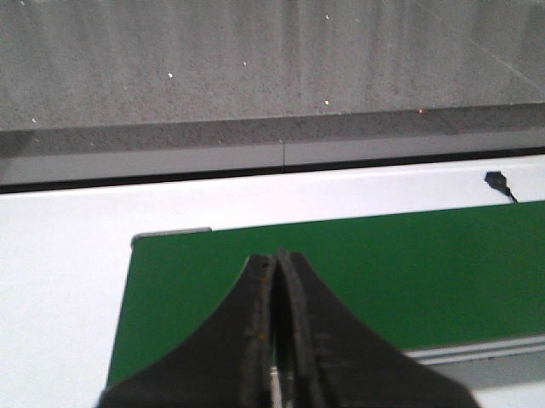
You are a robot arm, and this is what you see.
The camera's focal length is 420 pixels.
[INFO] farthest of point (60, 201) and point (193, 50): point (193, 50)
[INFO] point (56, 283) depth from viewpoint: 457 millimetres
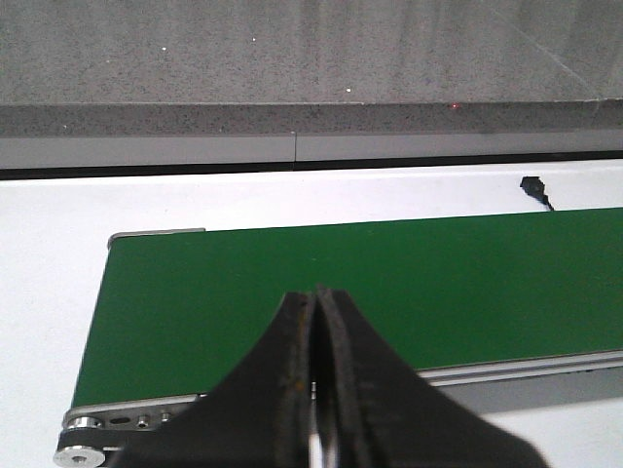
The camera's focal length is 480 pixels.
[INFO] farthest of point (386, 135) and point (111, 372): point (386, 135)
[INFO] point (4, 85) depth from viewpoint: 534 millimetres
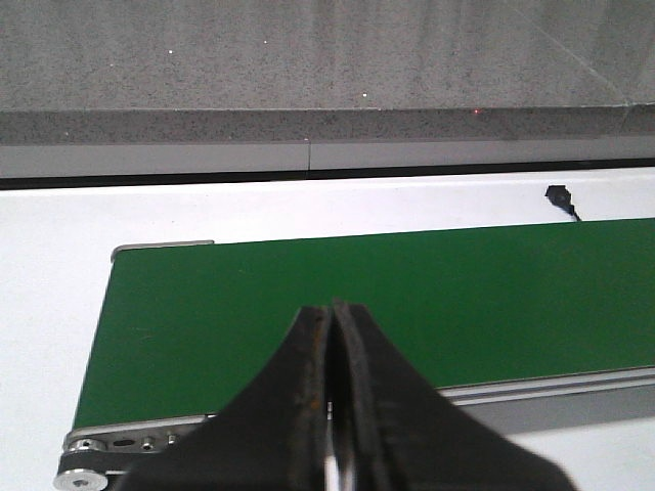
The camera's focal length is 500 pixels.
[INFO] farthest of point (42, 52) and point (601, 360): point (42, 52)
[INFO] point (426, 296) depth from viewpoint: 381 millimetres
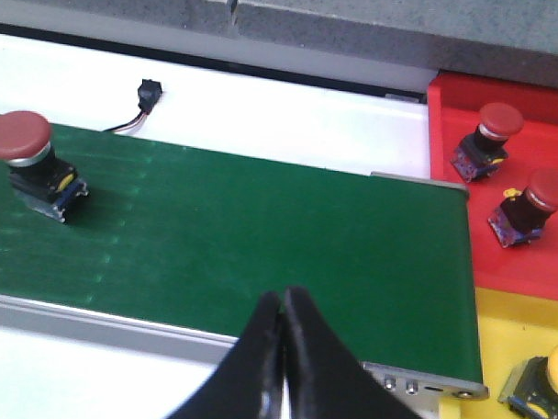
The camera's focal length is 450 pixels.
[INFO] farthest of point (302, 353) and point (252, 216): point (252, 216)
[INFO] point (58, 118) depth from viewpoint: 467 millimetres
